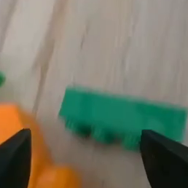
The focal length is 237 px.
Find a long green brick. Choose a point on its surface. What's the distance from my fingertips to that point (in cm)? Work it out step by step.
Where the fingertips would meet: at (89, 139), depth ≈ 10.9 cm
Long green brick: at (123, 119), depth ≈ 12.4 cm
Ahead = object depth - fingertip depth = 12.4 - 10.9 = 1.5 cm
Right of the fingertips ≈ 2.0 cm
Down from the fingertips ≈ -0.8 cm
Total distance = √(ahead² + right² + down²) = √(1.5² + 2.0² + (-0.8)²) = 2.6 cm
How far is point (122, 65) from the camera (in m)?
0.159
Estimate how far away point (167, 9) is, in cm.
16.3
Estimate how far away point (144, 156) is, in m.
0.101
